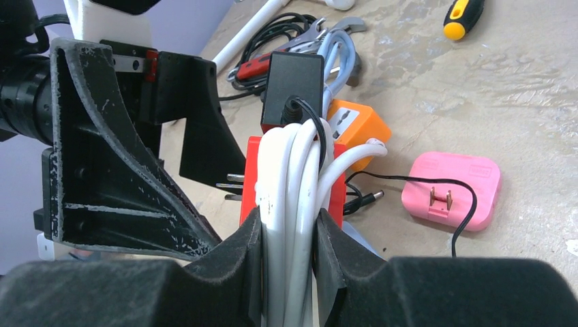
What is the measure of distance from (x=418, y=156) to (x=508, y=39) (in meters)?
0.143

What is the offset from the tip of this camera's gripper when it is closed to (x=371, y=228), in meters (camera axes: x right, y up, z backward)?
(0.071, -0.028, -0.117)

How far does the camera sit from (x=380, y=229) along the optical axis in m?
0.260

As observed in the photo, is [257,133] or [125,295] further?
[257,133]

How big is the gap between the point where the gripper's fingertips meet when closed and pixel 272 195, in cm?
3.9

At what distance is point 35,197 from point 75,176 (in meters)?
0.600

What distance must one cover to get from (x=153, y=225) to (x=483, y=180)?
0.222 meters

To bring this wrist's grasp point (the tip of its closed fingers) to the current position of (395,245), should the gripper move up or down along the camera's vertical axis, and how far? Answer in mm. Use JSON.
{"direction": "down", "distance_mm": 39}

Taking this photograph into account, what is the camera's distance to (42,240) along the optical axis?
1.350 ft

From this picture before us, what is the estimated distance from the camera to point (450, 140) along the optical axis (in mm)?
263

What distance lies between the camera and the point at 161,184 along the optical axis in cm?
14.5

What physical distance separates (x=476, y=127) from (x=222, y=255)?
253 mm

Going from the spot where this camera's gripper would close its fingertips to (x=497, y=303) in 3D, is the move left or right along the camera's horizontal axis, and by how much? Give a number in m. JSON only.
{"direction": "right", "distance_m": 0.024}

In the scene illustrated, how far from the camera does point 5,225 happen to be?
1.815 ft

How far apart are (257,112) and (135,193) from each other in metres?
0.334

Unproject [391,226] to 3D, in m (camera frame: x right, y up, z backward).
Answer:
(0.084, -0.051, -0.256)

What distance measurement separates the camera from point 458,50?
305 mm

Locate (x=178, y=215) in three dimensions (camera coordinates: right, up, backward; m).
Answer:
(-0.058, -0.024, -0.148)

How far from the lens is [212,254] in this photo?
90mm

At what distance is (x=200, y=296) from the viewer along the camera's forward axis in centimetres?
4.5

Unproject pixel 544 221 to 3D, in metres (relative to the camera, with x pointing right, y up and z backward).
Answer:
(0.170, -0.036, -0.198)

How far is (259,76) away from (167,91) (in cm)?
29.3

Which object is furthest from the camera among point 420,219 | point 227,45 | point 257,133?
point 227,45

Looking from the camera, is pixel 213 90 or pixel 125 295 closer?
pixel 125 295

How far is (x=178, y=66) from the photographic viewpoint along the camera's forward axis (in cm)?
21.5

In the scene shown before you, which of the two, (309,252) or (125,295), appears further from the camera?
(309,252)

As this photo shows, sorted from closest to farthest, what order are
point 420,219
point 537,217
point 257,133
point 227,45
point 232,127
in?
1. point 537,217
2. point 420,219
3. point 257,133
4. point 232,127
5. point 227,45
